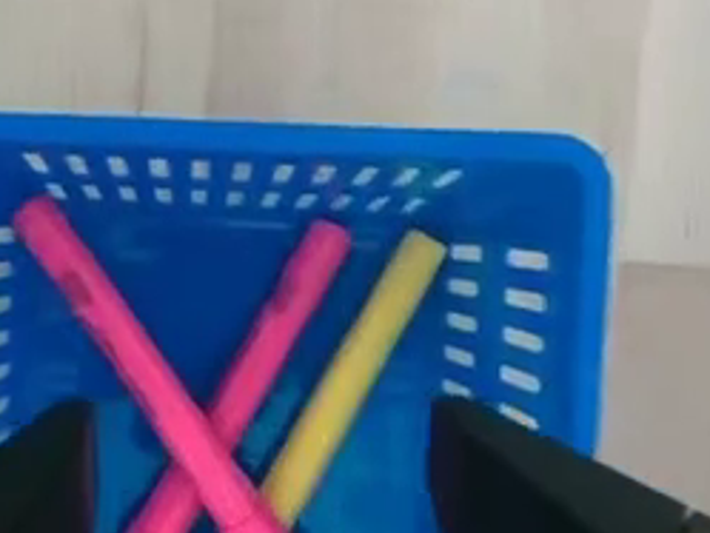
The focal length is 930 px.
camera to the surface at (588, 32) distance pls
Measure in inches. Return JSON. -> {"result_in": 8.2}
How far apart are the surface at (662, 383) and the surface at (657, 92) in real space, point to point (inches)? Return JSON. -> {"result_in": 2.5}
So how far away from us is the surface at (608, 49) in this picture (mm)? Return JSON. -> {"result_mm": 210}
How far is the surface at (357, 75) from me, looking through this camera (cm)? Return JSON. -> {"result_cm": 20.1}
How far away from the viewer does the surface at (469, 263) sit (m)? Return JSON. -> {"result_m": 0.192}
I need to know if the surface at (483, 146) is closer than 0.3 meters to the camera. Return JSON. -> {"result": true}
